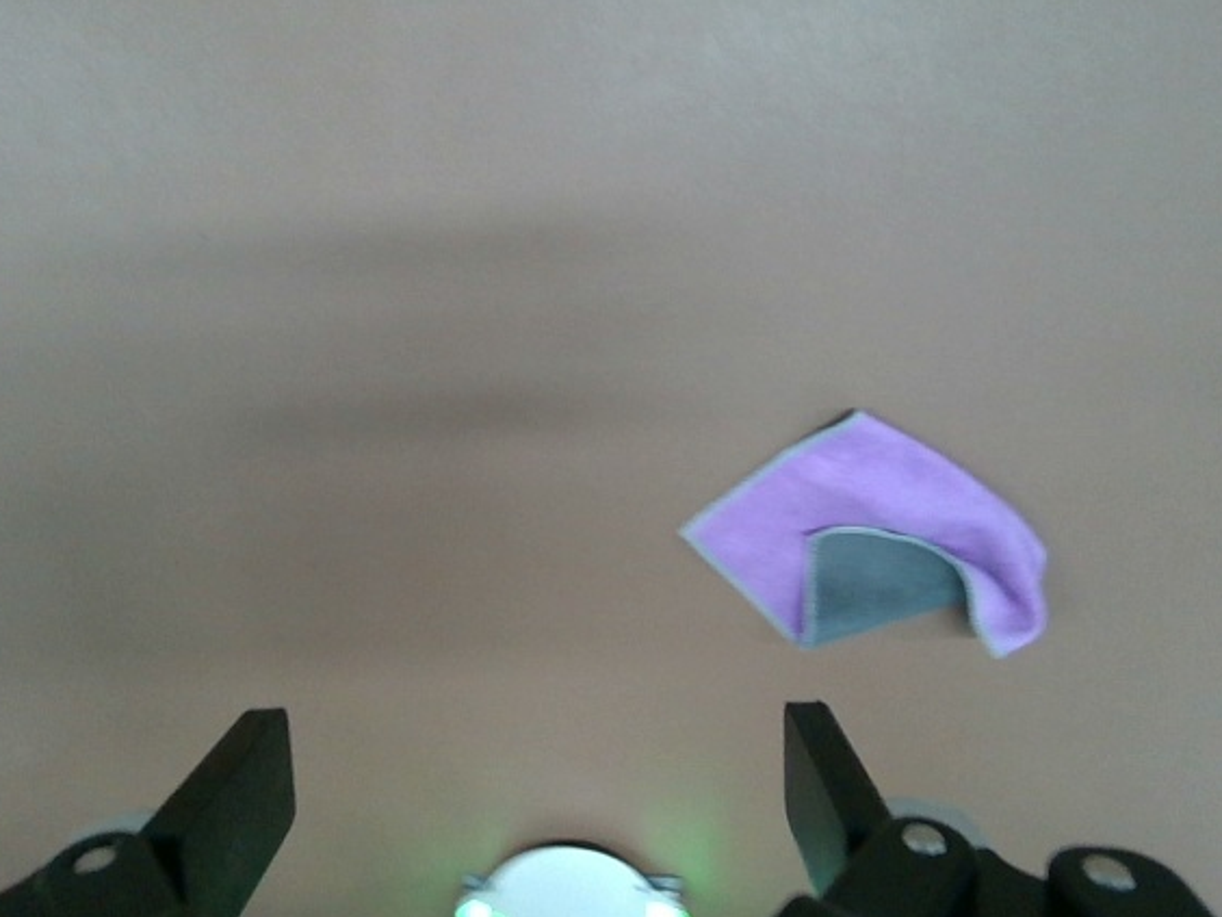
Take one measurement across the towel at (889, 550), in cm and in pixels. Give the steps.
Actual span: about 17.1 cm
Edges: (798, 645), (965, 473)
Span in pixels = sqrt((965 - 798)^2 + (645 - 473)^2) = 240 px
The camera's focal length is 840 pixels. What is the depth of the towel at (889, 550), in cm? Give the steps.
Depth = focal length * actual span / span in pixels = 840 * 17.1 / 240 = 59.9 cm
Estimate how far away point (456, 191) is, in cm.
53.2
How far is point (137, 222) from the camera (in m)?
0.547
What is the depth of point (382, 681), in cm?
66.0
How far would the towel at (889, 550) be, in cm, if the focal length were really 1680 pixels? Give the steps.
Depth = focal length * actual span / span in pixels = 1680 * 17.1 / 240 = 119.7 cm
